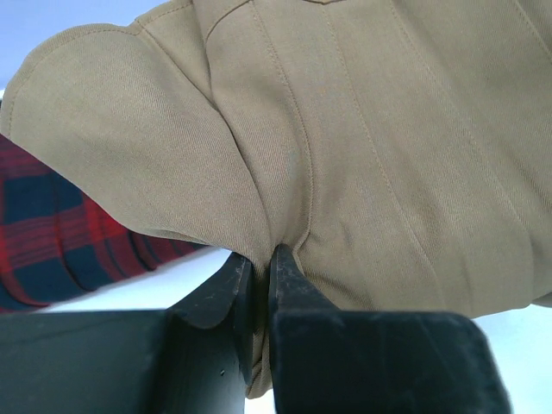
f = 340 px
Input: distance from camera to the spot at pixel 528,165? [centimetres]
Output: 17.8 cm.
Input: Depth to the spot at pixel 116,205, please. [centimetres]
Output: 13.9 cm.
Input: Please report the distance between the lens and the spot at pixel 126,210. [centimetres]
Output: 13.8 cm.
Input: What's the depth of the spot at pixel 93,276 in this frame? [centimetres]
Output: 28.5 cm.
